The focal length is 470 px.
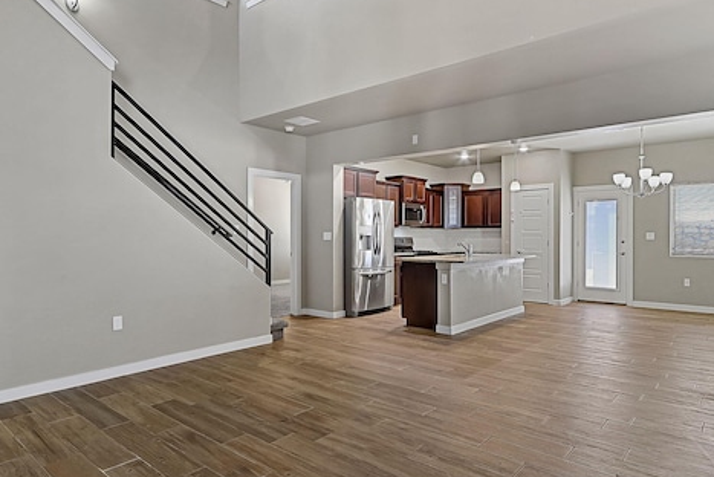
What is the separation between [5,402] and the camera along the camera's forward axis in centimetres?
361

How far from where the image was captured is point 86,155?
4.01 metres

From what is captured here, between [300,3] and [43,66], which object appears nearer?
[43,66]

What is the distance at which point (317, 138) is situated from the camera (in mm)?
7042

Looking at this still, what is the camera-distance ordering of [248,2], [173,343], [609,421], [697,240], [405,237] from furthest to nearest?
1. [405,237]
2. [697,240]
3. [248,2]
4. [173,343]
5. [609,421]

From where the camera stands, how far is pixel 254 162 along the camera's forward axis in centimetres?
642

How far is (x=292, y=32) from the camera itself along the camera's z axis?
5.36m

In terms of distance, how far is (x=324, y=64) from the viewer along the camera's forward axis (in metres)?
5.02

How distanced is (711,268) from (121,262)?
8164 mm

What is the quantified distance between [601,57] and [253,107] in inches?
157

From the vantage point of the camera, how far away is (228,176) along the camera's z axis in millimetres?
6093

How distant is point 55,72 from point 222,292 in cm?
242

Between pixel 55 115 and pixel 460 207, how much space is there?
774cm

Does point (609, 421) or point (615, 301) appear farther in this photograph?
point (615, 301)

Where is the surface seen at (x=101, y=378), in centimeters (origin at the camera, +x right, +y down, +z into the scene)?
(-215, 118, 410)

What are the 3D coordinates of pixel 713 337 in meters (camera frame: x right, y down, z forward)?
(4.29, 1.19, 5.48)

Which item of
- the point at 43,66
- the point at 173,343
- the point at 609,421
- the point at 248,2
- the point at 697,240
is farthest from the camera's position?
the point at 697,240

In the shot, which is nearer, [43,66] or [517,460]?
[517,460]

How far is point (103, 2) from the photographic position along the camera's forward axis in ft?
16.3

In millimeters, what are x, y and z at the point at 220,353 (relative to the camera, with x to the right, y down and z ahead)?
(-1380, 1177, 4901)

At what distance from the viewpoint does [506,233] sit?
9008mm

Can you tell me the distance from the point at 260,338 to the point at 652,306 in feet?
21.5

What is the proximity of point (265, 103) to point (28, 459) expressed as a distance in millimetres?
4266
